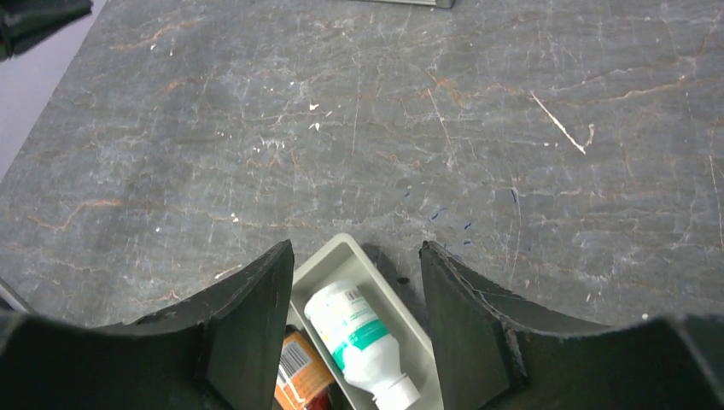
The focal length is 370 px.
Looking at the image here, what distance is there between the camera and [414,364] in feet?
0.917

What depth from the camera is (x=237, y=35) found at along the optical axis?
1.540 feet

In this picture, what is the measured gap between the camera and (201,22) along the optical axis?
50.6cm

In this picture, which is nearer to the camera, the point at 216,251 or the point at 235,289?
the point at 235,289

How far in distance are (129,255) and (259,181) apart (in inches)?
7.35

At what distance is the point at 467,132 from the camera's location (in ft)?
1.049

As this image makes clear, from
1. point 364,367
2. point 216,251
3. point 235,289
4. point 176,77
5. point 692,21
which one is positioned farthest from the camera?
point 176,77

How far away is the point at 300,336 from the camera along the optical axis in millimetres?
293

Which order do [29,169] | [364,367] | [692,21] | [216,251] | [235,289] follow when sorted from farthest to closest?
[29,169], [216,251], [692,21], [364,367], [235,289]

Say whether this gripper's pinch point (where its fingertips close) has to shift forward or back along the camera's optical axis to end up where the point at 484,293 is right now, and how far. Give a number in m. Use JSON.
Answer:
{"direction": "back", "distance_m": 0.059}

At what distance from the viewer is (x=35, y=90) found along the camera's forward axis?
627 mm

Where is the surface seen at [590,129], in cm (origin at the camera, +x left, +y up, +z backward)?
(-17.9, 6.0, -28.4)

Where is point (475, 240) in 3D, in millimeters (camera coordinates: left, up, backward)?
(-91, -27, -292)

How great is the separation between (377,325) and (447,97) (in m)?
0.209

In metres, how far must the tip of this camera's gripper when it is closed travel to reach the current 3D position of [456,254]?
0.166

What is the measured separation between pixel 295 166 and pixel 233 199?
0.261 ft

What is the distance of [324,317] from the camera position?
10.62 inches

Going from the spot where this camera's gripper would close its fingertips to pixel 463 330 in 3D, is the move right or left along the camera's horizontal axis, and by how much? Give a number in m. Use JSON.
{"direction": "right", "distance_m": 0.027}

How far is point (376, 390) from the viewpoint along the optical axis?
0.250 metres

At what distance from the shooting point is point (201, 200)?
411 millimetres

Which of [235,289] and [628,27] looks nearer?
[235,289]

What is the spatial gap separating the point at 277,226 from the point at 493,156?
209mm

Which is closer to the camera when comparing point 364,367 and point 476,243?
point 364,367

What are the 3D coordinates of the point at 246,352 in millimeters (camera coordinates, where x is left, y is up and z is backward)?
(27, -35, -88)

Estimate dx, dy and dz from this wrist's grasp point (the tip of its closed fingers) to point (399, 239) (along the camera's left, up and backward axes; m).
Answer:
(-0.035, -0.012, -0.165)

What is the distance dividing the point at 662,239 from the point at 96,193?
0.600 m

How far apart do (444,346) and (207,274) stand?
325mm
